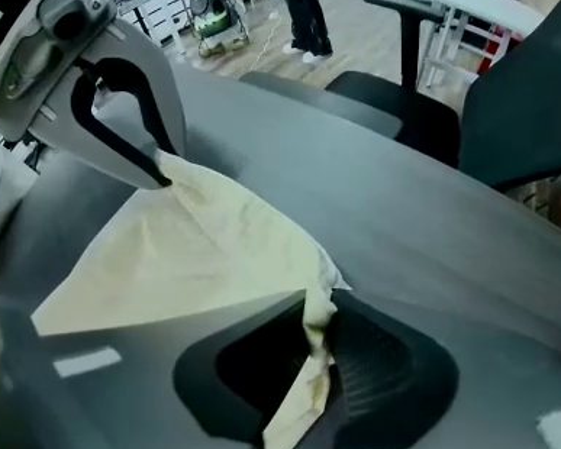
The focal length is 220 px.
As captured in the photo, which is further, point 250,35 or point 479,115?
point 250,35

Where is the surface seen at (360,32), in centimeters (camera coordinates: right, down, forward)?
(73.1, -190.4, 156.2)

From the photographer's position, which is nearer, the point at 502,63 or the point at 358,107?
the point at 358,107

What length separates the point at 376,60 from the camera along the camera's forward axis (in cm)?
134.9

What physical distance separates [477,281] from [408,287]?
2.03 inches

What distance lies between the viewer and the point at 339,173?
0.536 feet

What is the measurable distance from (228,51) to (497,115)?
2.395 meters

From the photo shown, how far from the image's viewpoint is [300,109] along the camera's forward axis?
0.199 m

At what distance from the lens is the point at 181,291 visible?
0.157 m

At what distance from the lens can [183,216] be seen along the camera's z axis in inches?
6.52

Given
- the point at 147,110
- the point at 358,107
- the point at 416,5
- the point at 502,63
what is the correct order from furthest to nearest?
the point at 416,5 > the point at 502,63 > the point at 358,107 > the point at 147,110

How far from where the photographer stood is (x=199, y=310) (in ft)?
0.496

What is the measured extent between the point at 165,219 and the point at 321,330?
0.135 metres

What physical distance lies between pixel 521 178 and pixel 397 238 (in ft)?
0.879

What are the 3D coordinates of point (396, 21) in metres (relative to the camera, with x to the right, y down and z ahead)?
(1.242, -2.293, 1.583)

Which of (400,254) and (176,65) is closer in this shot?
(400,254)

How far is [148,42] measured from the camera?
10.7 centimetres

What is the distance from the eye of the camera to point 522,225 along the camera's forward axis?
4.43 inches

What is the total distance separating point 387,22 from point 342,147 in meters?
2.799

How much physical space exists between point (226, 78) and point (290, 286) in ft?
0.856

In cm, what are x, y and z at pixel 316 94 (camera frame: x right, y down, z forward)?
(4.0, -15.6, 23.2)

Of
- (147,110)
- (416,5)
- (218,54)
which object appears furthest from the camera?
(218,54)

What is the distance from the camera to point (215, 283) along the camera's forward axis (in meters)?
0.152
